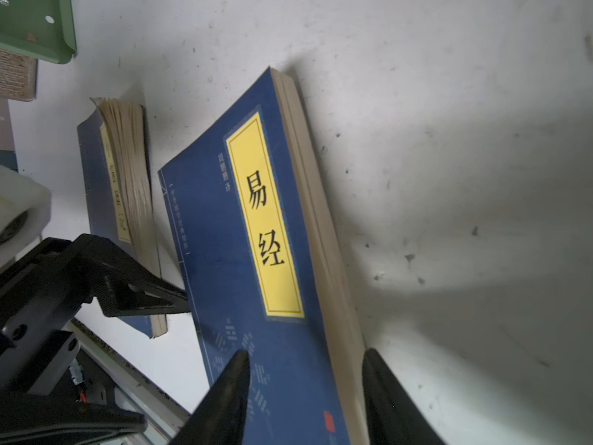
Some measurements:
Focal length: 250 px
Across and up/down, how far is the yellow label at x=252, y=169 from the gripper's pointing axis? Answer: 25 millimetres left and 53 millimetres up
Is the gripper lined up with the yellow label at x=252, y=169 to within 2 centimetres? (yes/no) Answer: no
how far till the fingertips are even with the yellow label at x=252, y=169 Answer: 58 millimetres
